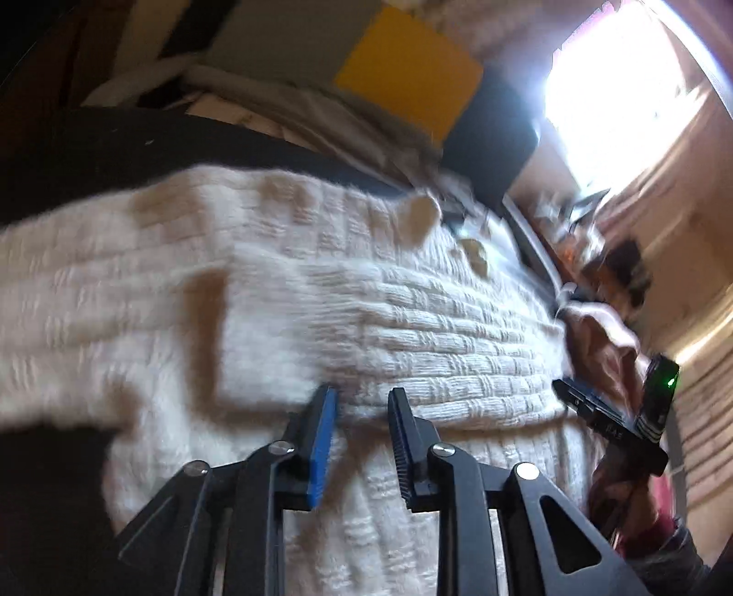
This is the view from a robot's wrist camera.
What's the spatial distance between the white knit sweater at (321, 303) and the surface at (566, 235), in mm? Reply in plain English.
Approximately 1550 millimeters.

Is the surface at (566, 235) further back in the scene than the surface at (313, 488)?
Yes.

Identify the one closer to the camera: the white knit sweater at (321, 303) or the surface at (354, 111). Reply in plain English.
The nearer one is the white knit sweater at (321, 303).

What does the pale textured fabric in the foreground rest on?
A dark surface

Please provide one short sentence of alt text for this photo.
Black gripper jaws are positioned over a partly folded, cream-colored knit garment on a dark surface.

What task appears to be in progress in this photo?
Folding or handling a garment

